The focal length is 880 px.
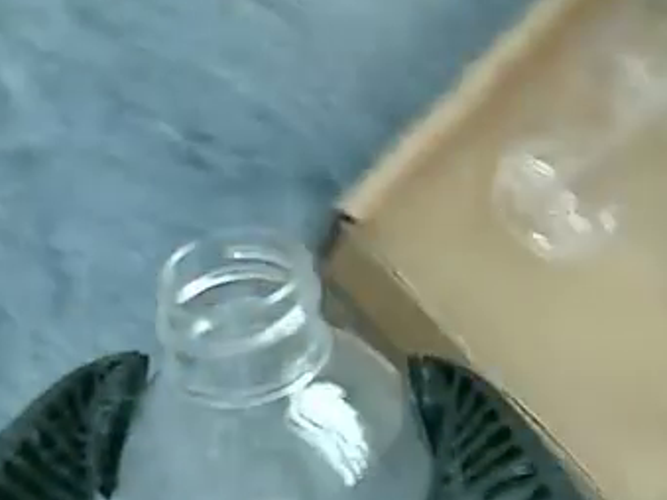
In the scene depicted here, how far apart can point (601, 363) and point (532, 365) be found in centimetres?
1.9

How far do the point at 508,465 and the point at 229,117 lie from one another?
0.526ft

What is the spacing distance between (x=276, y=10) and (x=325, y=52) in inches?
0.75

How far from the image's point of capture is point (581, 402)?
235 millimetres

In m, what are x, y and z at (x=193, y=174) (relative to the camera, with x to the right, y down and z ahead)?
(-0.037, -0.020, 0.236)

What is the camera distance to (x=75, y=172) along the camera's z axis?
23.0 cm

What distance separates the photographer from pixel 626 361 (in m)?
0.240

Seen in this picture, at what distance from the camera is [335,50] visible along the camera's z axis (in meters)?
0.254

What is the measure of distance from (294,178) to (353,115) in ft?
0.085

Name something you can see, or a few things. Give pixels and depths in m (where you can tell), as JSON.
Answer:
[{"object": "cardboard box", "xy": [630, 384], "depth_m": 0.239}, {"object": "uncapped bottle", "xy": [237, 327]}]

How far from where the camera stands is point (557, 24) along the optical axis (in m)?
0.232

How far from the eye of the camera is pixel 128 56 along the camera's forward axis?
242 mm

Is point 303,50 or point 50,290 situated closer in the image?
point 50,290

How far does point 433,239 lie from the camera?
0.241 m

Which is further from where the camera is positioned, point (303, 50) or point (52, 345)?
point (303, 50)

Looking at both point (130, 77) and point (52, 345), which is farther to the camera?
point (130, 77)

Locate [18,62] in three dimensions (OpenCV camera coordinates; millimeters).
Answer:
(-85, -51, 236)

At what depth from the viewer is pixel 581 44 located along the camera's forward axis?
26.6 cm
